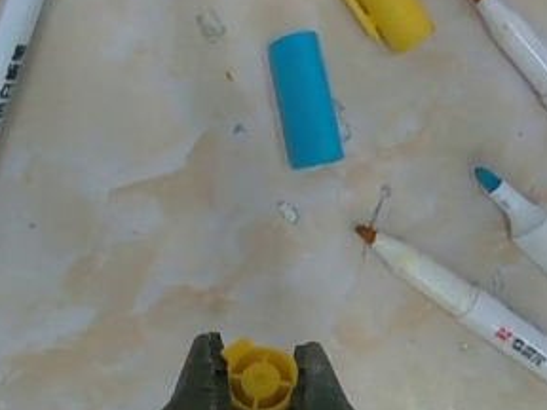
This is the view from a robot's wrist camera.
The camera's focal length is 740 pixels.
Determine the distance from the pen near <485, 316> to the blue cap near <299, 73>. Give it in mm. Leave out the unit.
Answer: 74
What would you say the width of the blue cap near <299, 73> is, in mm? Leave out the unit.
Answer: 12
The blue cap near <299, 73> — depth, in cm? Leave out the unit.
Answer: 17.0
